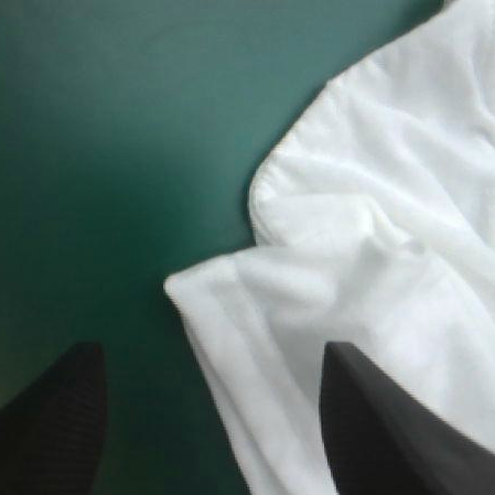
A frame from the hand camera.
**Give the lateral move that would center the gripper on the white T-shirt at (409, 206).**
Right: 5.4 cm.

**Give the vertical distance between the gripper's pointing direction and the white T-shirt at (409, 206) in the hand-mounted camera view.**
Up: 2.6 cm.

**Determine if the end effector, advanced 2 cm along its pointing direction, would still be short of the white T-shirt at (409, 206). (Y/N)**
Y.

